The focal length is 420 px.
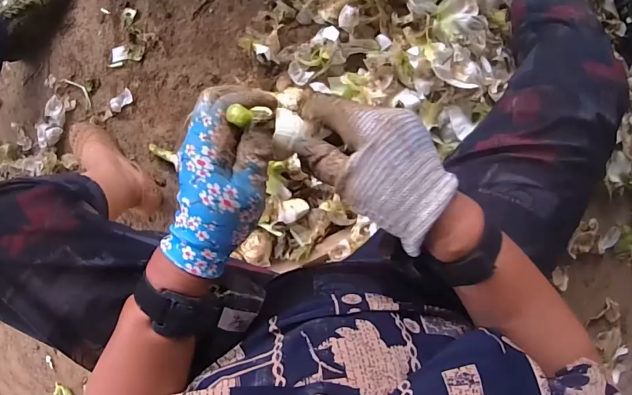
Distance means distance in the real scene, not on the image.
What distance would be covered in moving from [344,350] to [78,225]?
265mm

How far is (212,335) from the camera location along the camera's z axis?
1.063 ft

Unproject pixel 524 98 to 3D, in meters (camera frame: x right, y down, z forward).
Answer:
(0.232, -0.107, 0.416)

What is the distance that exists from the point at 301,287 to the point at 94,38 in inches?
25.79

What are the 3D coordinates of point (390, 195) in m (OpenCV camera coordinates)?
(0.049, -0.001, 0.274)

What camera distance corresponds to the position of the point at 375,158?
27.2 centimetres

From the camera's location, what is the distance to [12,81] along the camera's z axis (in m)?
0.719

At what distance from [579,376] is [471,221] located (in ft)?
0.511

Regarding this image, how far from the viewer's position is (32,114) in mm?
724

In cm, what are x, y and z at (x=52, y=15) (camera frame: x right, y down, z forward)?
(-51.1, -37.8, 66.9)

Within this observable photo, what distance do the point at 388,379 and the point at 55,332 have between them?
0.906ft

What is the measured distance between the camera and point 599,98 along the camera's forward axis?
1.153ft

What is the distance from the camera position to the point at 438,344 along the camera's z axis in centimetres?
29.4

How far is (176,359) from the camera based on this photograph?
30.3 cm

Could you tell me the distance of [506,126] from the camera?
1.392 ft

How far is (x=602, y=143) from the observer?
36.5cm
